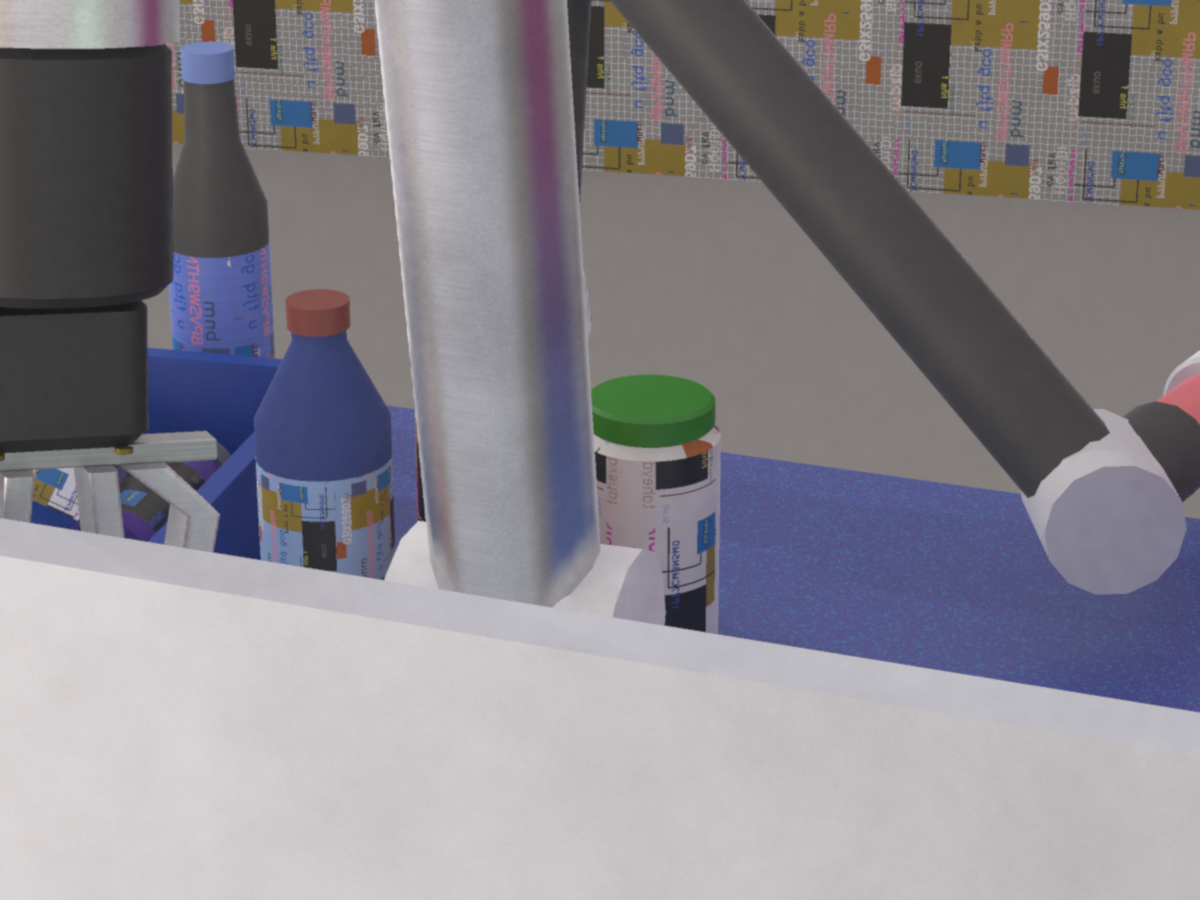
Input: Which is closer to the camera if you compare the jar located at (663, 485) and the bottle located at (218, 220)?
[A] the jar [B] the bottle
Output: [A]
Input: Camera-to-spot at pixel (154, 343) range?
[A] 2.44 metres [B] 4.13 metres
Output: [B]
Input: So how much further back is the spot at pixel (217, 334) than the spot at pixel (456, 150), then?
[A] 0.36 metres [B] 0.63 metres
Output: [B]
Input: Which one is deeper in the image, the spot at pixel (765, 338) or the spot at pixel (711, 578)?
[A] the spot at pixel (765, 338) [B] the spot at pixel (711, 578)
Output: [A]
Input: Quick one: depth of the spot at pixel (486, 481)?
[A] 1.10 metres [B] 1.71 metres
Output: [A]
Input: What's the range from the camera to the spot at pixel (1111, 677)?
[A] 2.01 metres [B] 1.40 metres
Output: [B]
